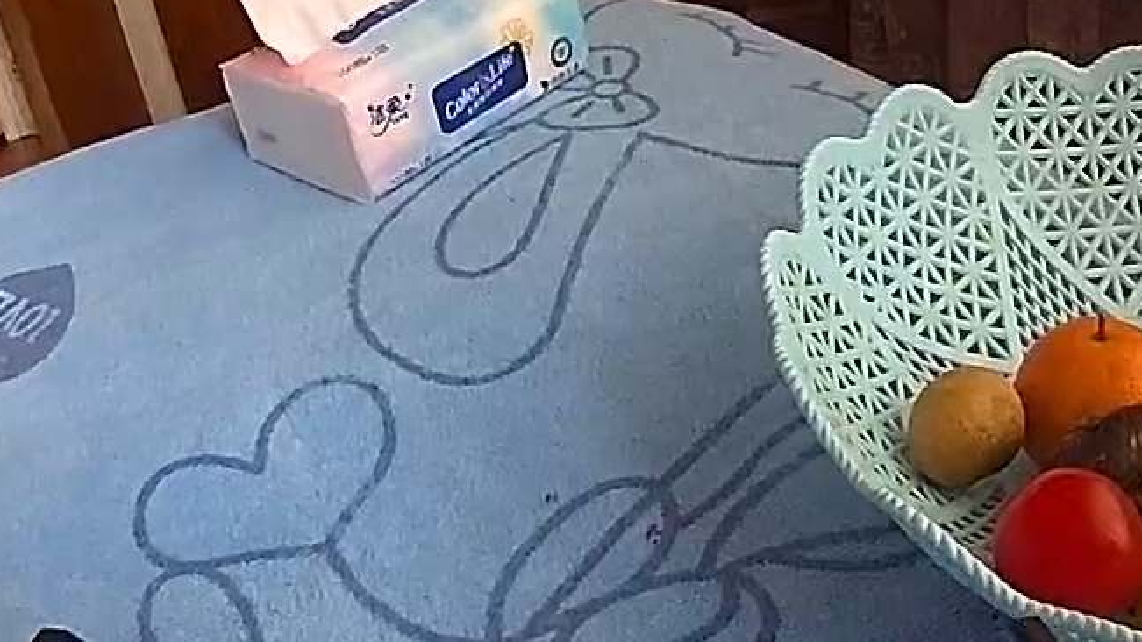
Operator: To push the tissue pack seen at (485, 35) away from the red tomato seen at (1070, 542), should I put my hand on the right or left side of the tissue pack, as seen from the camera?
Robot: right
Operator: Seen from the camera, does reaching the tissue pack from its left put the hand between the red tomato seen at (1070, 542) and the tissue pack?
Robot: no
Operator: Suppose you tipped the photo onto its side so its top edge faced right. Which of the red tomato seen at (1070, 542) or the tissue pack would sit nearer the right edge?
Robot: the tissue pack
